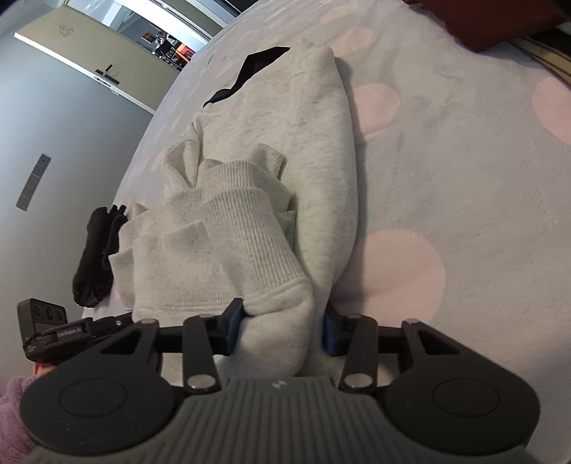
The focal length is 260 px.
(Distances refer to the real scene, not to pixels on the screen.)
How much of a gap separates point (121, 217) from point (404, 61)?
598mm

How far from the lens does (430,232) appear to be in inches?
5.33

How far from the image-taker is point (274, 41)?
430 mm

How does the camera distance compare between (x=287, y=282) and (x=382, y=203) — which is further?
(x=382, y=203)

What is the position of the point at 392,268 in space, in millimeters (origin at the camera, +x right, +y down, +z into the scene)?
(64, 15, 145)

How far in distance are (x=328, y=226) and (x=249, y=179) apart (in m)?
0.049

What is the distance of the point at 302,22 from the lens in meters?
0.393

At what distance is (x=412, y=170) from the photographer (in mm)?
156

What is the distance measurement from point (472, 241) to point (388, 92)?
14.8 centimetres

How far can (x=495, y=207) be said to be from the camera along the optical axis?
112mm

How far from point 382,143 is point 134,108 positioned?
2206 millimetres

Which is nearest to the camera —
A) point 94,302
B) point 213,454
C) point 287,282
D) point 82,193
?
point 213,454

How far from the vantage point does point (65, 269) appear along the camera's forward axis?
1.269 metres

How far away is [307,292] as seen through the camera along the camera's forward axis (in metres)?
0.117

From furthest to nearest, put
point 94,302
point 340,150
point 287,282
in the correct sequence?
point 94,302
point 340,150
point 287,282

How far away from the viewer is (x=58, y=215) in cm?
126.5

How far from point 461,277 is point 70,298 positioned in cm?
184.6

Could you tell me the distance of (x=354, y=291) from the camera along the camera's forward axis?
0.155 m

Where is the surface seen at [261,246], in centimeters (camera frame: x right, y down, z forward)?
(-0.9, 0.2, 12.5)

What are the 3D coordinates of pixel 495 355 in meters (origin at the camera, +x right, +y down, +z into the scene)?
(0.103, 0.054, 0.089)

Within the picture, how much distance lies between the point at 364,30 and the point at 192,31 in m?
3.355

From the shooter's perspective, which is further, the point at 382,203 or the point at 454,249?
the point at 382,203

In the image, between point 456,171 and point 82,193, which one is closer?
point 456,171
